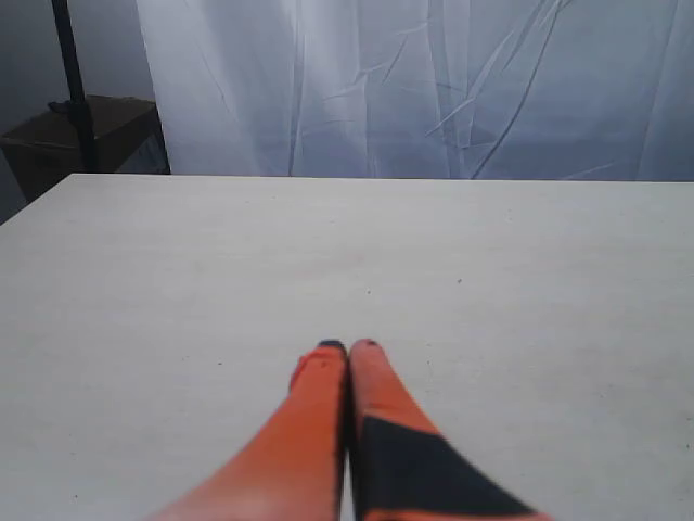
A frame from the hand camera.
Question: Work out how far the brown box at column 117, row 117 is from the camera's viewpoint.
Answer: 877mm

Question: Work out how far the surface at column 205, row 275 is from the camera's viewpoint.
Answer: 504mm

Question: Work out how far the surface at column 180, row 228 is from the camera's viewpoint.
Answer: 587mm

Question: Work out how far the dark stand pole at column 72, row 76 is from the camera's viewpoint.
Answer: 752mm

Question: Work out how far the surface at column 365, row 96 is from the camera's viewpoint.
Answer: 784mm

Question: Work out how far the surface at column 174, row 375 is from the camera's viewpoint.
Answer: 390mm

